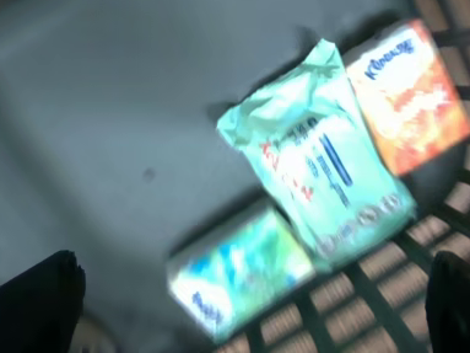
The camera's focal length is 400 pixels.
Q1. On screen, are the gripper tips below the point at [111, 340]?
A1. No.

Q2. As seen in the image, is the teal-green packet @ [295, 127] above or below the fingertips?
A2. The teal-green packet @ [295, 127] appears above the fingertips in the image.

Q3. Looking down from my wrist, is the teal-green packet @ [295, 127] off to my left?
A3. no

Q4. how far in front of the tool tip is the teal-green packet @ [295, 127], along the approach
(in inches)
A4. Something like 5.2 inches.

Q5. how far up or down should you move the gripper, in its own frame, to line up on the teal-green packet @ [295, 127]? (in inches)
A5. It's 0.9 inches down.

